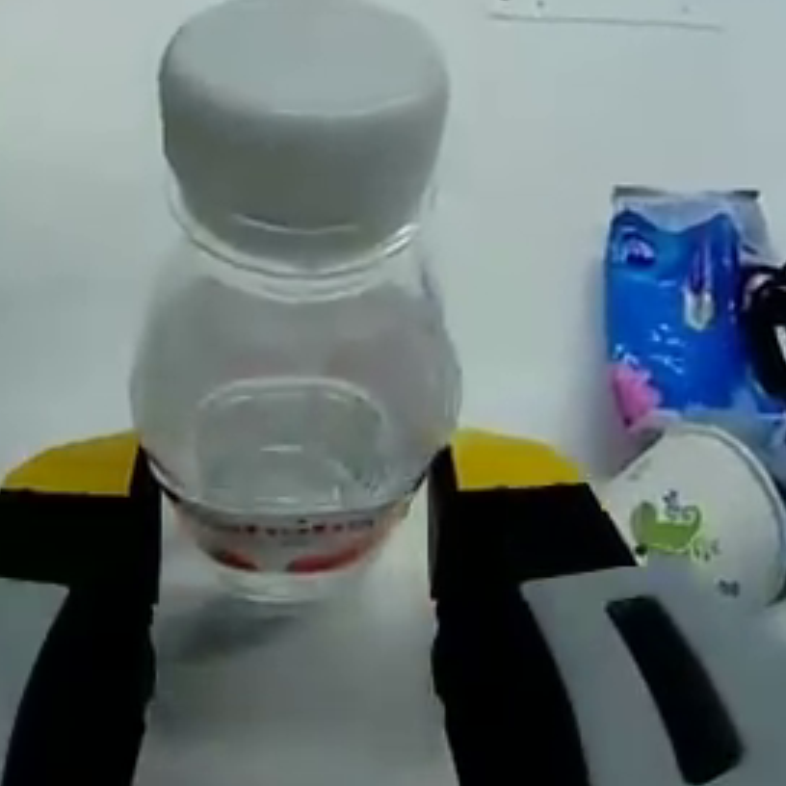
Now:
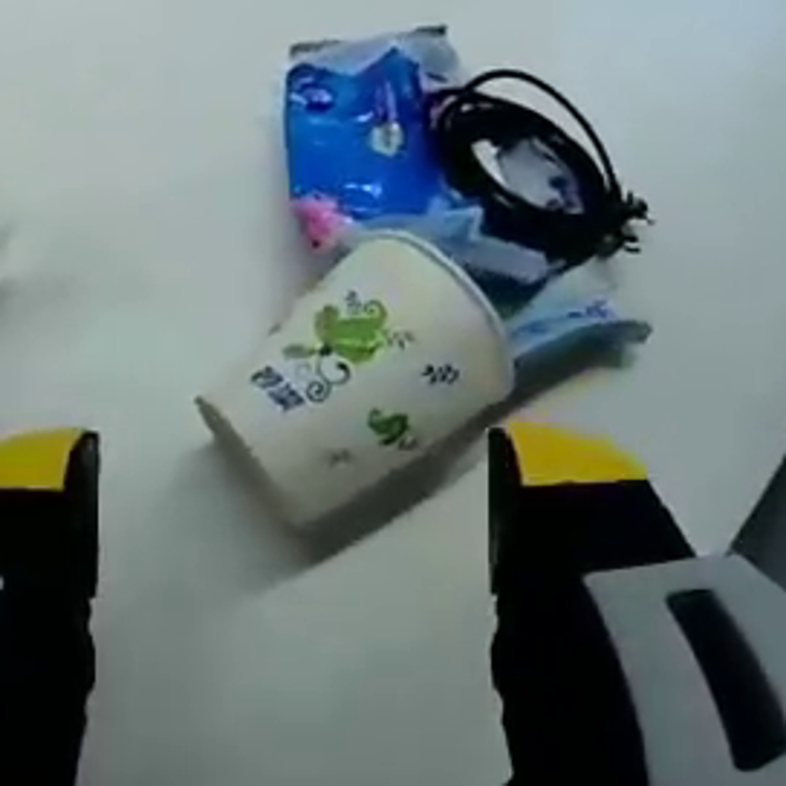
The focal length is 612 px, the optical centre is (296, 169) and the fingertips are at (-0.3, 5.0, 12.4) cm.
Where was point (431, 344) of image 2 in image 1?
[729, 558]
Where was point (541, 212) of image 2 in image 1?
out of view
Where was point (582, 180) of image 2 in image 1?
out of view
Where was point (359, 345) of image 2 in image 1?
[670, 550]
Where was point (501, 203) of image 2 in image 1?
out of view
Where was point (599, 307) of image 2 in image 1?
out of view
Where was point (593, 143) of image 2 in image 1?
out of view
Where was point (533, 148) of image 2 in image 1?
out of view
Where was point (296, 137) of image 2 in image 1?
[616, 291]
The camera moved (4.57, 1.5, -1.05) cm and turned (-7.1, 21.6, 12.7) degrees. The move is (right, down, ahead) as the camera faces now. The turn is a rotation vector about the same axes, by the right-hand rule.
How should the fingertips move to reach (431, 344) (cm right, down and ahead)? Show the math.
In image 1: (729, 558)
Lens distortion: too large to triangulate
Depth ≈ 16.5 cm
Right of the camera ≈ 3.8 cm
Down from the camera ≈ 4.9 cm
From the fingertips = (right, down, depth) - fingertips = (3.8, 4.9, 16.5) - (-0.3, 5.0, 12.4) = (4.1, -0.1, 4.1) cm
If I closed now, would that point be between the fingertips? no
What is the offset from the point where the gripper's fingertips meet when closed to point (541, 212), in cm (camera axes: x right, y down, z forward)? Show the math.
In image 1: out of view, so can't triangulate
Depth ≈ 25.1 cm
Right of the camera ≈ 10.7 cm
Down from the camera ≈ 1.9 cm
From the fingertips = (right, down, depth) - fingertips = (10.7, 1.9, 25.1) - (-0.3, 5.0, 12.4) = (11.0, -3.1, 12.7) cm
If I closed now, would that point be between the fingertips? no
